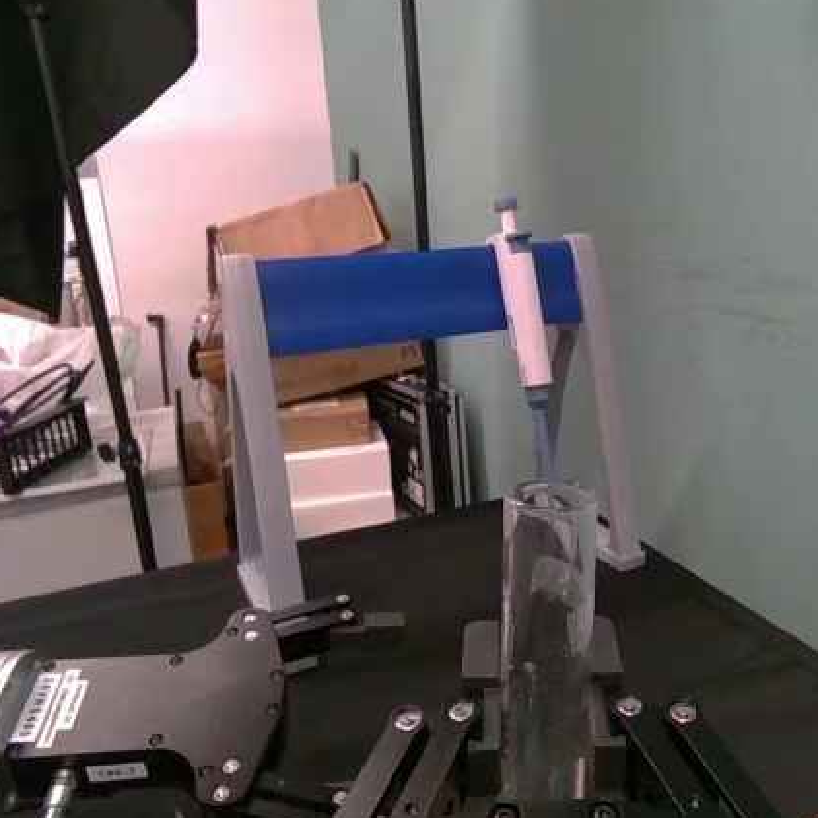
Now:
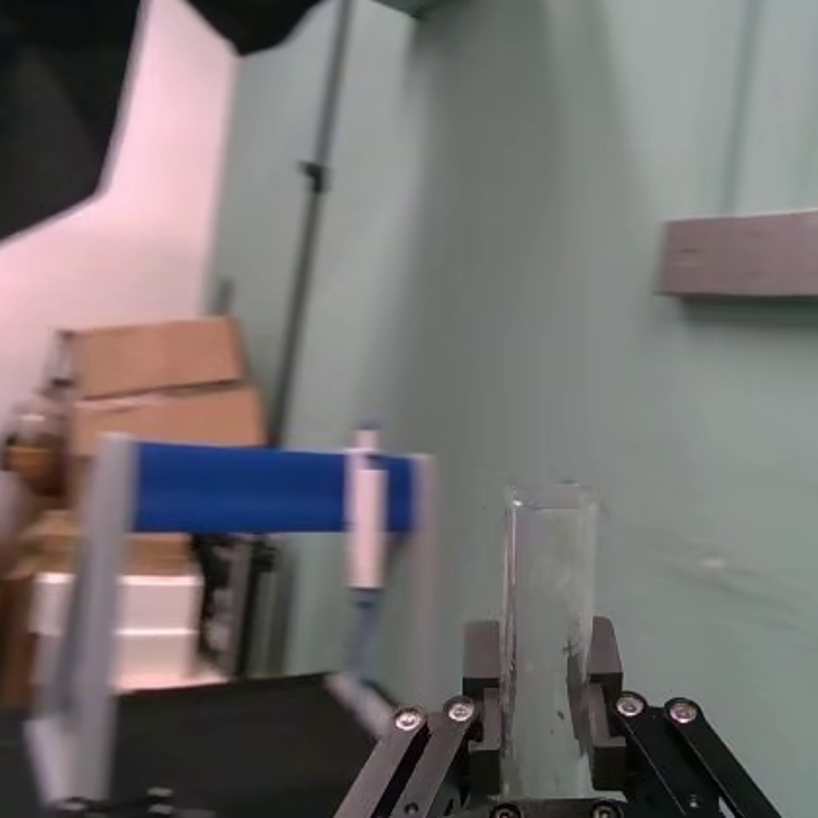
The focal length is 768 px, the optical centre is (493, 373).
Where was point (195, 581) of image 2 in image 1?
[382, 446]
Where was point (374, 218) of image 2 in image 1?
[479, 32]
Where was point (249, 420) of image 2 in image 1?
hidden
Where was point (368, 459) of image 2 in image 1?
[512, 242]
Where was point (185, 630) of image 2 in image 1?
[382, 492]
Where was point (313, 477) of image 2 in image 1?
[458, 276]
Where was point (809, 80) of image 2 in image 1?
out of view
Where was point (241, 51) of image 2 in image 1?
out of view
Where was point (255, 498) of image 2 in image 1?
[396, 305]
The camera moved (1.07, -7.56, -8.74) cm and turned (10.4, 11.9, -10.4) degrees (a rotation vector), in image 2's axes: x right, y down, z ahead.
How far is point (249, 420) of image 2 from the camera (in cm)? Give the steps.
In image 1: hidden, so can't triangulate
Depth by eye ≈ 179.1 cm
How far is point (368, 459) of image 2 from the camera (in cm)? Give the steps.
In image 1: (512, 242)
Lens distortion: small
Corrected for the turn = (512, 242) rotated by (-10.4, -11.9, 10.4) degrees = (363, 373)
Disparity in y = 373 − 459 = -86 px
Pixels from centre = 373 − 373 = 0 px
Depth = (focal length × move down − pixels from centre × move ahead) / disparity = (768 × (-7.56) − 0 × (-8.74)) / (-86) = (-5806.08 − 0) / (-86) = -5806.08 / (-86) = 67.5 cm
